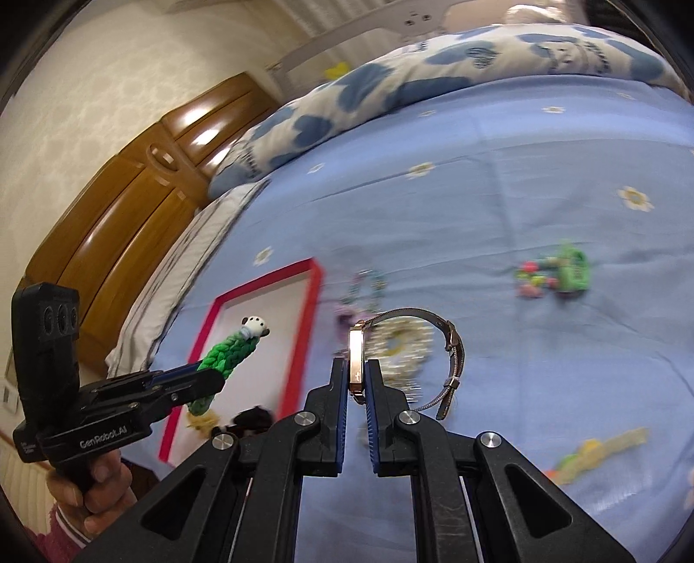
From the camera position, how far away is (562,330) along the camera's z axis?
15.9 centimetres

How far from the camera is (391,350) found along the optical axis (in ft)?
0.76

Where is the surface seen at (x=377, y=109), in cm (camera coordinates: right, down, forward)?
(7.5, -58.0, 67.0)

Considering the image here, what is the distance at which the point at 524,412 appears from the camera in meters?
0.14

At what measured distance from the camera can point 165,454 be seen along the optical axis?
0.25 meters

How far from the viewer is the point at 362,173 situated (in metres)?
0.49

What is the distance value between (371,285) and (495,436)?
0.24 meters

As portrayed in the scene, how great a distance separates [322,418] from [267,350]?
248mm

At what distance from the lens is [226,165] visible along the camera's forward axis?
0.89 metres

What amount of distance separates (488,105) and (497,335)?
22.59 inches

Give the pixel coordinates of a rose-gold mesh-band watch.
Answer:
(356, 346)

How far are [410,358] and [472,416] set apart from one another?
0.224 ft

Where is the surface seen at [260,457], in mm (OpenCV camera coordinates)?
(-25, 44, 61)

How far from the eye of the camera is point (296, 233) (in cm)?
46.8

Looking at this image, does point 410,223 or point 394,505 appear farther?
point 410,223

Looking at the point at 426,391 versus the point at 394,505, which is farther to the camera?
the point at 426,391

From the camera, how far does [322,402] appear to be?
94 millimetres

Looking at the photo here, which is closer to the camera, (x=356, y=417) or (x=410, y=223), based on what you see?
(x=356, y=417)
